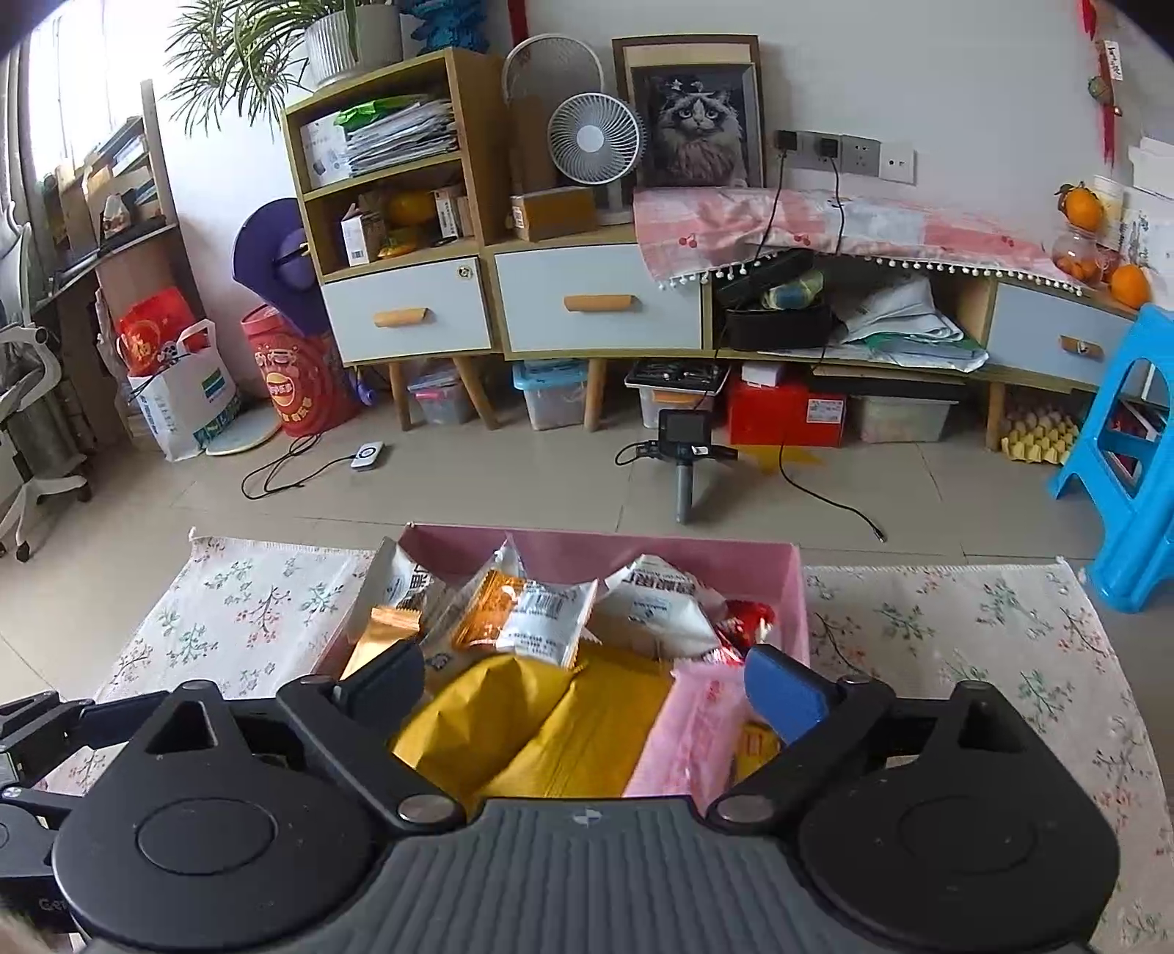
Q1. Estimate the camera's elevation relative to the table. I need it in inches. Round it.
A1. about 11 inches

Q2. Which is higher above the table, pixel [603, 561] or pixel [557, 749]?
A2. pixel [557, 749]

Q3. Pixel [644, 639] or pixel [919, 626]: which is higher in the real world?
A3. pixel [644, 639]

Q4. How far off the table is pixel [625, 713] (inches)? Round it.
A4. about 2 inches

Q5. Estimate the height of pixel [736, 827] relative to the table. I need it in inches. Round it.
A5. about 8 inches

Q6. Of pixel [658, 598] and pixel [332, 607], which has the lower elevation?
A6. pixel [332, 607]

